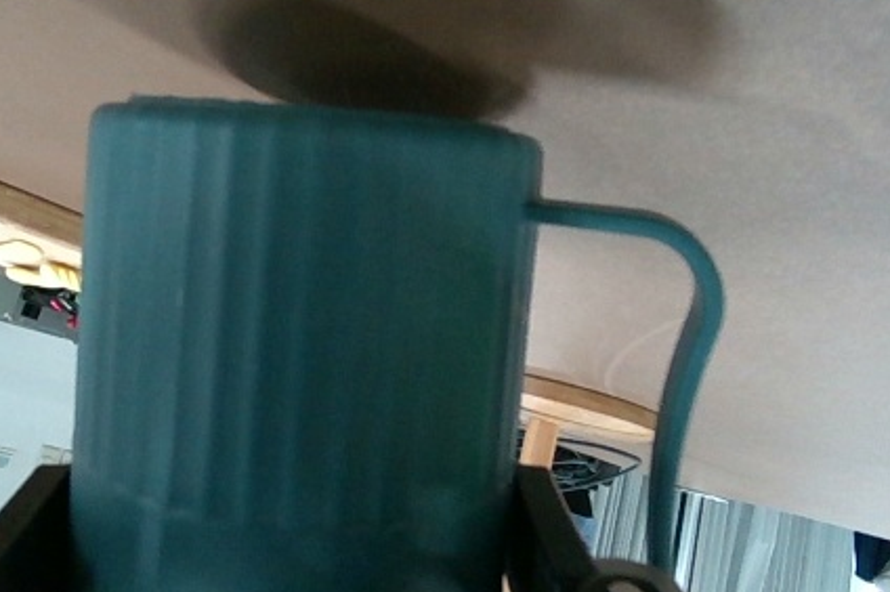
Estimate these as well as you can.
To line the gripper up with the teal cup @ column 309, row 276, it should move 0.6 centimeters right and 5.7 centimeters up.
